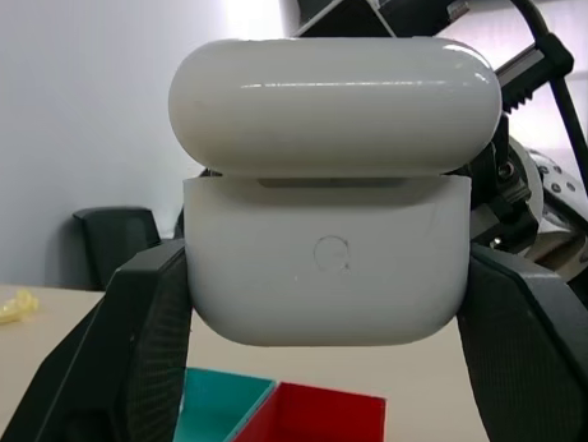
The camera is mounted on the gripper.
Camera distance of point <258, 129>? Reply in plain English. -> Somewhere near 7.5 cm.
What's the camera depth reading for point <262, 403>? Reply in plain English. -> Depth: 34.8 cm.
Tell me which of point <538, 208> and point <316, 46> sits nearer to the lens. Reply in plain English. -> Point <316, 46> is the nearer one.
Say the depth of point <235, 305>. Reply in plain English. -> Somewhere near 9.0 cm.
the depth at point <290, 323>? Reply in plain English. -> 9.1 cm.
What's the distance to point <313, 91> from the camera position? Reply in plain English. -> Point <313, 91> sits about 7.4 cm away.
